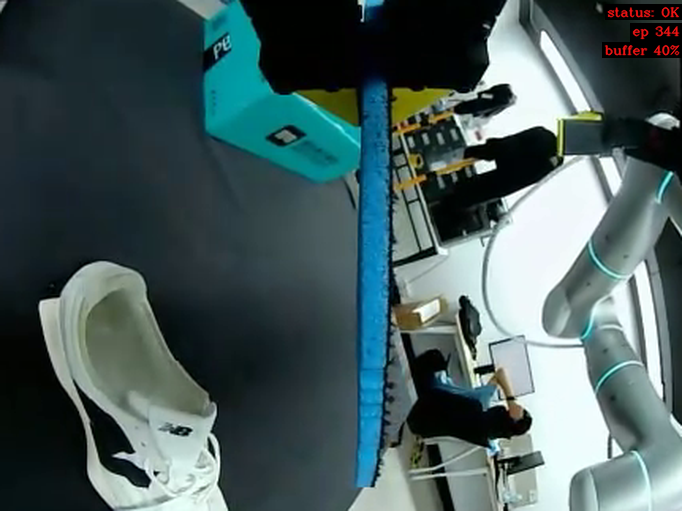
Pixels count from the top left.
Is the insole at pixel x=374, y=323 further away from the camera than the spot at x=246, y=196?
no

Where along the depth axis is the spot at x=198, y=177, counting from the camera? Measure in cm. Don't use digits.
forty-four centimetres

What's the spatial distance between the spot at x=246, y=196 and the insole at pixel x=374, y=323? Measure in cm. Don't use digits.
fifty-two centimetres

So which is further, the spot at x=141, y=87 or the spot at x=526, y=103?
the spot at x=526, y=103

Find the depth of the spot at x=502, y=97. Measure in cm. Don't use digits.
two hundred twenty-seven centimetres

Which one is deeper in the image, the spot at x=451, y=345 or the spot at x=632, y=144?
the spot at x=451, y=345

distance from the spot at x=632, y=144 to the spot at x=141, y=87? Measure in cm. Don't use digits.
fifty-four centimetres

